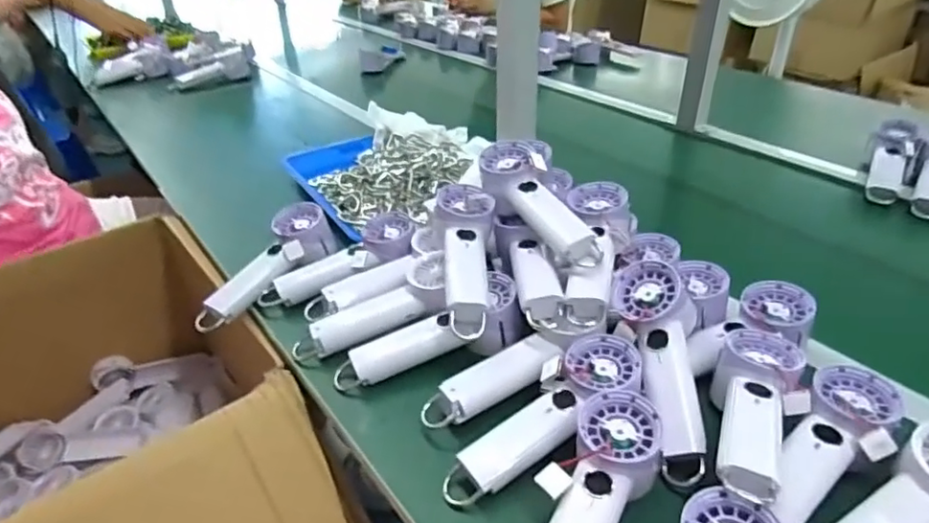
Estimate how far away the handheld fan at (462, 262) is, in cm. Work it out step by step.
Opposite edges: (467, 184), (458, 337)
Actual size: about 15.9 cm
Size in pixels = sqrt((467 - 458)^2 + (337 - 184)^2) = 153 px
Focal length: about 580 px
Depth = focal length * actual size / size in pixels = 580 * 15.9 / 153 = 60.3 cm
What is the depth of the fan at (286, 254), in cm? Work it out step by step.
Opposite edges: (194, 322), (332, 230)
Actual size: about 19.9 cm
Size in pixels = sqrt((332 - 194)^2 + (322 - 230)^2) = 166 px
Depth = focal length * actual size / size in pixels = 580 * 19.9 / 166 = 69.5 cm
